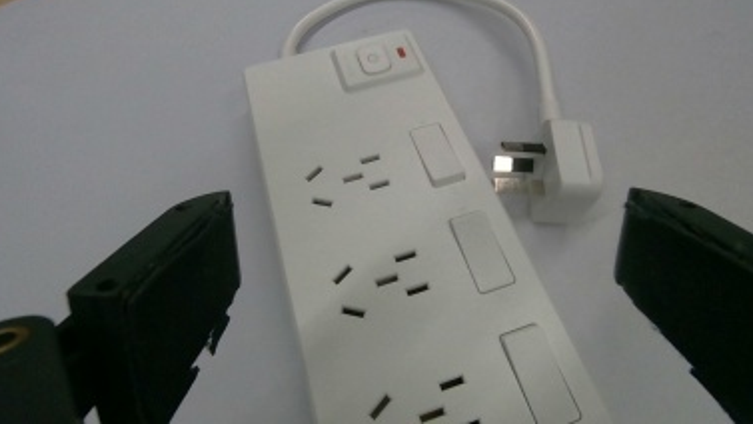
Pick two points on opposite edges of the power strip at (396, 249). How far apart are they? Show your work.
True size ≈ 8.4 cm
Edge pixels: (287, 273), (511, 225)
Size in the image = √((511 - 287)² + (273 - 225)²) = 229 px
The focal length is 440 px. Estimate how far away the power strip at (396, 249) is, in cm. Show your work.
Distance from the camera = focal length · true size / size in the image = 440 · 8.4 / 229 = 16.1 cm
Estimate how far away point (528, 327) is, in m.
0.142
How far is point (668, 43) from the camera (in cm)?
24.3
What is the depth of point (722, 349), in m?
0.071
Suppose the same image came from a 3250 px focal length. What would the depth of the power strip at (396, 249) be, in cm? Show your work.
Distance from the camera = focal length · true size / size in the image = 3250 · 8.4 / 229 = 119.2 cm
